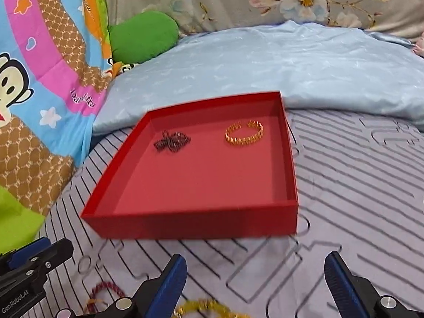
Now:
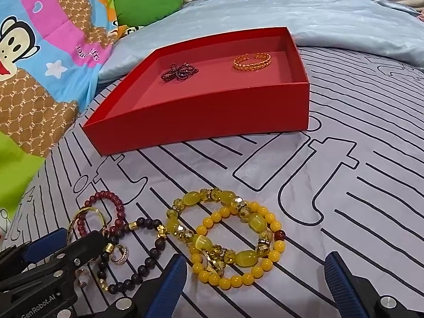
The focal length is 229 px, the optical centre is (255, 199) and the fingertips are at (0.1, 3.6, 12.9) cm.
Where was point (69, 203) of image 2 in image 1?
[76, 286]
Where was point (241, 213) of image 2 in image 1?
out of view
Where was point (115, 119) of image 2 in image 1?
[113, 216]
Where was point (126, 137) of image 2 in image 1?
[124, 227]
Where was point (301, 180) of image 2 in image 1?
[287, 292]
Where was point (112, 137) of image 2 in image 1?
[110, 228]
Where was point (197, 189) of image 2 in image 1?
[195, 298]
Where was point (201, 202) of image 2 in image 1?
[200, 310]
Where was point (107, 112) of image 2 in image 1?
[102, 194]
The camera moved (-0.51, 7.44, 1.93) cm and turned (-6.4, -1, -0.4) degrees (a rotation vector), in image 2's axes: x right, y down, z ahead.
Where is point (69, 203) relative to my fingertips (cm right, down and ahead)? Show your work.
Match in image 1: (76, 286)
Lens distortion: too large to triangulate
Depth ≈ 19.7 cm
Right of the camera ≈ -21.4 cm
Down from the camera ≈ 0.5 cm
From the fingertips = (right, down, depth) - fingertips = (-21.4, 0.5, 19.7) - (0.1, 3.6, 12.9) = (-21.5, -3.1, 6.8) cm
Is that point where the fingertips would close? no
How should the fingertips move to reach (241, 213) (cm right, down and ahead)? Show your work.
Match in image 1: out of view, so can't triangulate
Depth ≈ 15.6 cm
Right of the camera = (x - centre x) × depth / focal length = (241 - 255) × 15.6 / 229 = -1.0 cm
Down from the camera = (y - centre y) × depth / focal length = (213 - 199) × 15.6 / 229 = 1.0 cm
From the fingertips = (right, down, depth) - fingertips = (-1.0, 1.0, 15.6) - (0.1, 3.6, 12.9) = (-1.1, -2.6, 2.7) cm
Is that point where the fingertips would close? no
